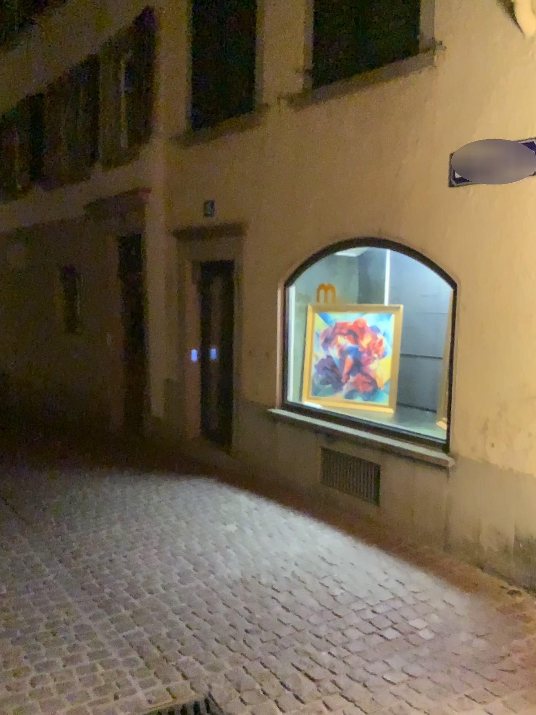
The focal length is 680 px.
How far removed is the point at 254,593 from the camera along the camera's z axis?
3953 mm

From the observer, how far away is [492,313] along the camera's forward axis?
4165 millimetres

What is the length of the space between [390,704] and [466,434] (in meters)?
1.95

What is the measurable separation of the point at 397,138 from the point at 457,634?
3.20 m

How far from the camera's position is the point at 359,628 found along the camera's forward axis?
3.53 m

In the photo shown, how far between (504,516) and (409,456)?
85 cm

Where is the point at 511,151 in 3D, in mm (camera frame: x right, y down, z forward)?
(1419, -1201, 3984)

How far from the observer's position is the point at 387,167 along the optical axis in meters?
4.84

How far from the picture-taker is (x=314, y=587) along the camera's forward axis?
403 cm

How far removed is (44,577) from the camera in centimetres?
418

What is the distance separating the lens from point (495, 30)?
4082mm

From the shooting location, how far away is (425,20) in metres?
4.54

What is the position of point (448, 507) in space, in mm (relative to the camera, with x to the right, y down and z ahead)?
(1186, 988, 4503)

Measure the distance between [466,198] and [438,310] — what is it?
860 mm

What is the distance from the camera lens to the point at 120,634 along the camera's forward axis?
11.5ft

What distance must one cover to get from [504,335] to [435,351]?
80 cm

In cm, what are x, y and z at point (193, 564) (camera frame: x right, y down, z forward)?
(-48, 132, 436)
